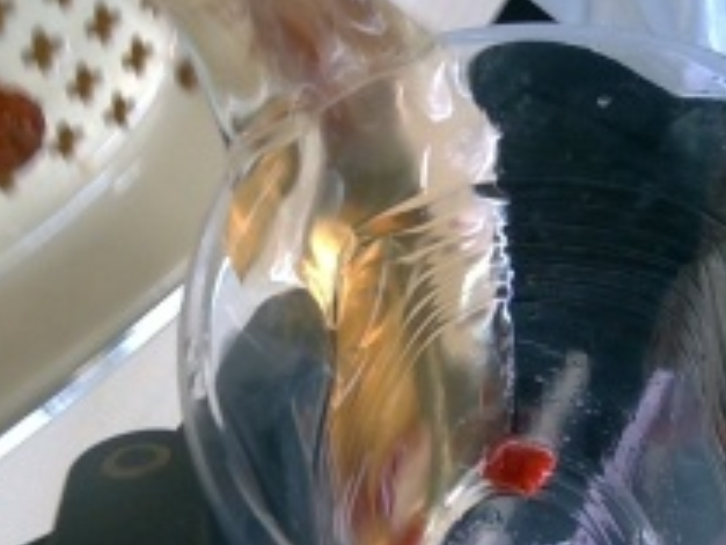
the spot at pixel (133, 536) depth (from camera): 0.067 m
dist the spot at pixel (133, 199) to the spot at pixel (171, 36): 0.032 m
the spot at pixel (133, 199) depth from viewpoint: 0.155 m
